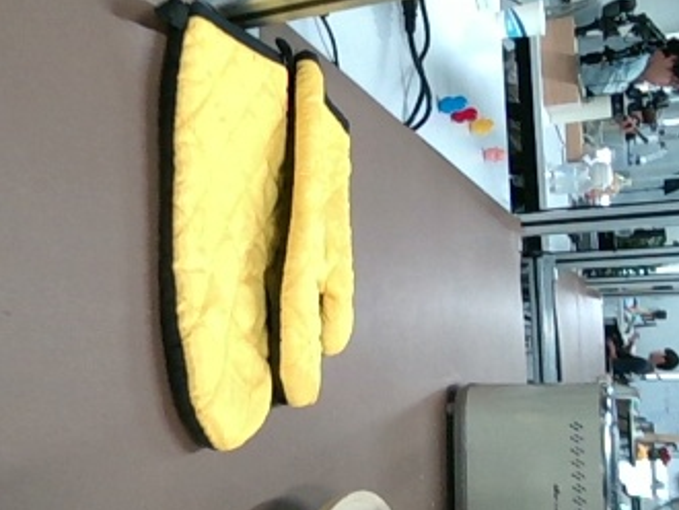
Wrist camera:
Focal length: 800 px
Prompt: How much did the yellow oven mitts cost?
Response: I can't tell their price from the photo.

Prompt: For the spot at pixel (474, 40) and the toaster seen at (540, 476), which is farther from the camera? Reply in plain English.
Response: The spot at pixel (474, 40) is deeper.

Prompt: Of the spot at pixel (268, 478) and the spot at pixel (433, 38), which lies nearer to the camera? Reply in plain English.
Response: The spot at pixel (268, 478) is nearer the lens.

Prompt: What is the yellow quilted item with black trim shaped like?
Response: A hand mitt with a thumb

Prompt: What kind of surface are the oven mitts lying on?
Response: A plain brownish-grey tabletop

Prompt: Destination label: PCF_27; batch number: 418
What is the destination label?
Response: PCF_27

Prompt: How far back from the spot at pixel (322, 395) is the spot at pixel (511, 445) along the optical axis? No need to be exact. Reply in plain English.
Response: It's 33 cm deeper.

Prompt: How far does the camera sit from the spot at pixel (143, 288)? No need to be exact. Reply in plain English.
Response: The depth is 38 cm.

